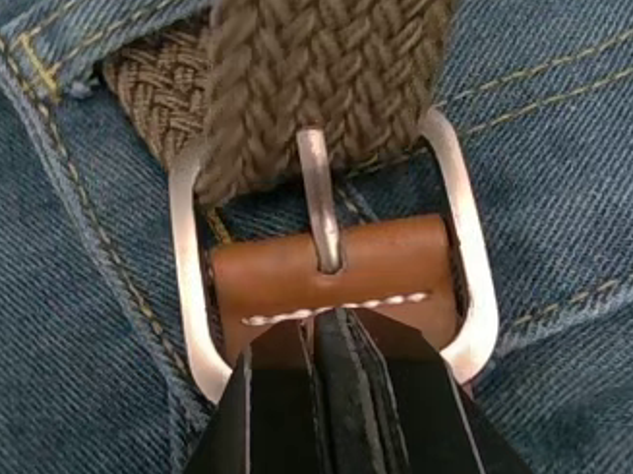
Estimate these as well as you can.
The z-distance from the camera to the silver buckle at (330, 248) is 3.8 inches.
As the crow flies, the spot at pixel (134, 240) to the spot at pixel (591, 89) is 2.8 inches.
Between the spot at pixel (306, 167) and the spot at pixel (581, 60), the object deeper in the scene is the spot at pixel (581, 60).
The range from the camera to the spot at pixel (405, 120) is 4.0 inches.
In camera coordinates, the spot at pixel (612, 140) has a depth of 4.3 inches.
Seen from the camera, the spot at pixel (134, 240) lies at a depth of 4.2 inches.
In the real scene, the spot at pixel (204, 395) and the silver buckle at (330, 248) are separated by 1.0 inches, point to point.
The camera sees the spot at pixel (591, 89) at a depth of 4.5 inches.
